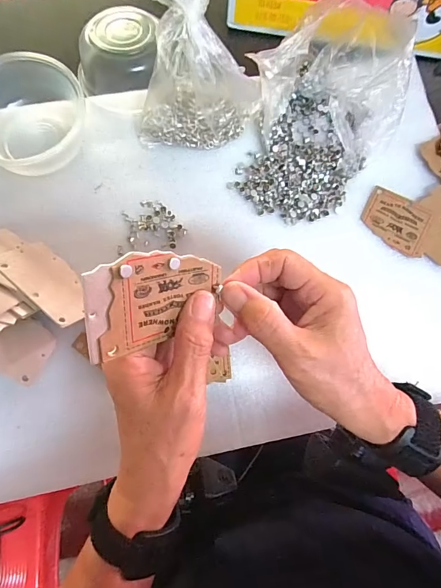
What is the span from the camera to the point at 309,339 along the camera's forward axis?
21.6 cm

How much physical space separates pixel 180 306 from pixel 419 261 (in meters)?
0.27

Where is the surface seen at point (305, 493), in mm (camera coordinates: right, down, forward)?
(83, 194, 349)

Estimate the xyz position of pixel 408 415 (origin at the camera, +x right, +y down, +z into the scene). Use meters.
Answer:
(0.118, 0.076, 0.227)

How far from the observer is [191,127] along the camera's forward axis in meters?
0.37

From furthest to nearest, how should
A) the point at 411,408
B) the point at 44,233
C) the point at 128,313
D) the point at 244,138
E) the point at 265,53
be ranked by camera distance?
the point at 244,138 → the point at 44,233 → the point at 265,53 → the point at 411,408 → the point at 128,313

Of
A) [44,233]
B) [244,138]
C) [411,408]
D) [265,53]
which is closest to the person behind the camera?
[411,408]

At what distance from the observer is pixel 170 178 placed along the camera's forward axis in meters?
0.37

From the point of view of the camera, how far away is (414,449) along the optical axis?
0.23 meters

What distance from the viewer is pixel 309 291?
0.739ft

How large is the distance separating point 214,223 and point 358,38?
21.9 cm

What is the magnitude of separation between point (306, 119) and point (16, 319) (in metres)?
0.35

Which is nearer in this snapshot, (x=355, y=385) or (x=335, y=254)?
(x=355, y=385)

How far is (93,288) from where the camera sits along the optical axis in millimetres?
180

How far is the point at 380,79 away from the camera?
12.81 inches

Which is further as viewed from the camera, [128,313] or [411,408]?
[411,408]

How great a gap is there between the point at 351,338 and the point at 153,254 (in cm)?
12.6

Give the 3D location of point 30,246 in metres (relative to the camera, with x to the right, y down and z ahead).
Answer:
(-0.170, -0.043, 0.330)

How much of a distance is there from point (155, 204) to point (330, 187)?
176 mm

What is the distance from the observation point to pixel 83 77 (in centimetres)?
39.4

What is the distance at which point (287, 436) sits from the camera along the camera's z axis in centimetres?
31.1

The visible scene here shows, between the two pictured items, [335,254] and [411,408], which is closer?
[411,408]

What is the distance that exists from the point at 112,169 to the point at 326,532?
387 millimetres
